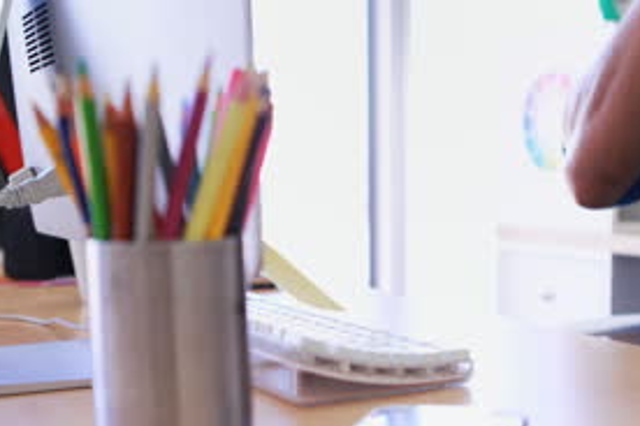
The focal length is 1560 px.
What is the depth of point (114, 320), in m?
0.563
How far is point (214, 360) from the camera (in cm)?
56.9
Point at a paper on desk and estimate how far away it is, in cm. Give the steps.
Position in the image: (293, 281)
Edge pixels: (263, 255), (342, 309)
Size in the image = sqrt((342 - 263)^2 + (309 - 255)^2) = 96 px
True size: about 5.8 cm
Depth = focal length * true size / size in the image = 1560 * 5.8 / 96 = 94.2 cm
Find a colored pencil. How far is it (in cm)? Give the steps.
Position in the image: (93, 156)
Edge pixels: (82, 61), (103, 239)
Size in the image = sqrt((103 - 82)^2 + (239 - 61)^2) = 179 px
True size: about 6.1 cm
Depth = focal length * true size / size in the image = 1560 * 6.1 / 179 = 53.2 cm
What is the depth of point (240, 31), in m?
0.704
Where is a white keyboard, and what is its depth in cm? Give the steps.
Position in the image: (346, 346)
Edge pixels: (249, 322), (469, 373)
Size in the image = sqrt((469 - 249)^2 + (373 - 322)^2) = 226 px
True size: about 11.1 cm
Depth = focal length * true size / size in the image = 1560 * 11.1 / 226 = 76.6 cm
